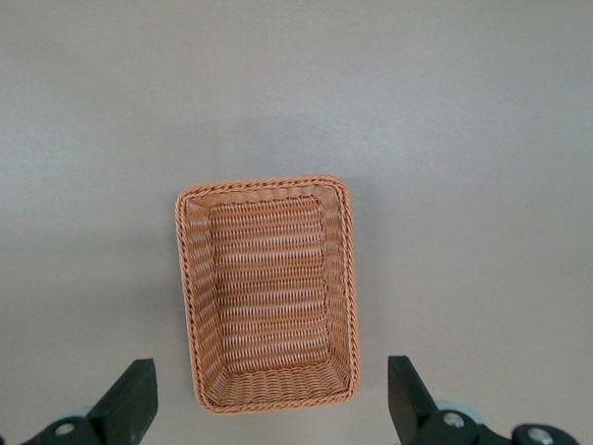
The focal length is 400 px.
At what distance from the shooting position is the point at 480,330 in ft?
2.086

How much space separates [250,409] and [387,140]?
17.84 inches

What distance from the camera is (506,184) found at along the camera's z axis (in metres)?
0.609

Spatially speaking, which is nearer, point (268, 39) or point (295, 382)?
point (268, 39)

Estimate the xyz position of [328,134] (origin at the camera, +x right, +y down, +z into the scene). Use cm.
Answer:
(4.8, -13.4, 59.7)

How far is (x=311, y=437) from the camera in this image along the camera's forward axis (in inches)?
25.70

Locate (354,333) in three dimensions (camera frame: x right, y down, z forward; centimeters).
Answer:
(8.5, 16.3, 57.7)

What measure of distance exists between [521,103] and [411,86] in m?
0.172

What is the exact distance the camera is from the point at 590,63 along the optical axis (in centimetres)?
58.9

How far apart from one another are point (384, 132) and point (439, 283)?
0.255m

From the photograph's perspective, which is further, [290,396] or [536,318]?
[536,318]

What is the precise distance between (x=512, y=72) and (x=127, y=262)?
659mm

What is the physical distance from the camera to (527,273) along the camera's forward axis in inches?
24.63

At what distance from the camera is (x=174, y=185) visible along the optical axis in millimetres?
603

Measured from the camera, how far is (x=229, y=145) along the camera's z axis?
59.7cm

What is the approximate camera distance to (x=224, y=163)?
60.0cm

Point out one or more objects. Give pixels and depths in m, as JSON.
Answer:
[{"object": "basket", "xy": [273, 392], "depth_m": 0.604}]
